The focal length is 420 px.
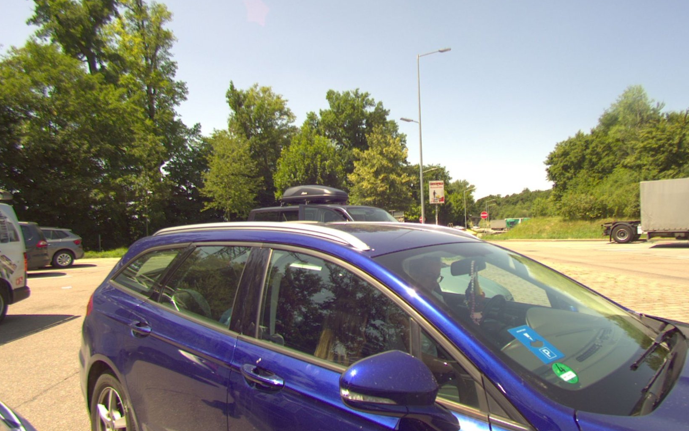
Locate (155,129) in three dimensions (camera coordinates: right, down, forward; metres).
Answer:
(-15.58, -6.87, 35.40)

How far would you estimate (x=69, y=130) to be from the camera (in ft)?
83.3

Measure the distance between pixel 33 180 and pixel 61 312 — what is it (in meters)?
22.5

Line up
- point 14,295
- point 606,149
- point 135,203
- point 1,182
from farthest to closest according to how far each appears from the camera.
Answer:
point 606,149 > point 135,203 > point 1,182 > point 14,295

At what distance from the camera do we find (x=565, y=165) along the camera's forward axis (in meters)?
45.9

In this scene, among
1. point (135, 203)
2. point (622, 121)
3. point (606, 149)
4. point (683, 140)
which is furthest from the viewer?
point (606, 149)

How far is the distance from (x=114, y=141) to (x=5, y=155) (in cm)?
575

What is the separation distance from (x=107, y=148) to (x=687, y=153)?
4334 cm

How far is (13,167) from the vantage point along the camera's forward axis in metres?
25.0

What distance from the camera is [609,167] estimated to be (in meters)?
43.5

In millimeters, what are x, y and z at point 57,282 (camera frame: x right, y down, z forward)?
(-8103, 1851, 12173)

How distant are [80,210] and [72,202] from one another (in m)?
0.62

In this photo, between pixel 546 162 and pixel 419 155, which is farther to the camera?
pixel 546 162

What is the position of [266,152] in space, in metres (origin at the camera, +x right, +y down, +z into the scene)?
(-9.63, -7.55, 52.68)

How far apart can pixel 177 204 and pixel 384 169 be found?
2249 cm

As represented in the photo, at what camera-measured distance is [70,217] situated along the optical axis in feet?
92.3

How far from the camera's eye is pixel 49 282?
12.2 meters

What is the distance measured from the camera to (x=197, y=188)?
1490 inches

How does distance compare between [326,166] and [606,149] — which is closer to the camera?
[326,166]

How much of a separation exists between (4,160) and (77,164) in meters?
5.18

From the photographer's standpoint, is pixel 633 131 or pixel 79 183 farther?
pixel 633 131

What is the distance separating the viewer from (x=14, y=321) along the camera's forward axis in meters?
6.95

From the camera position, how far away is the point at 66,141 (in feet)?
92.3
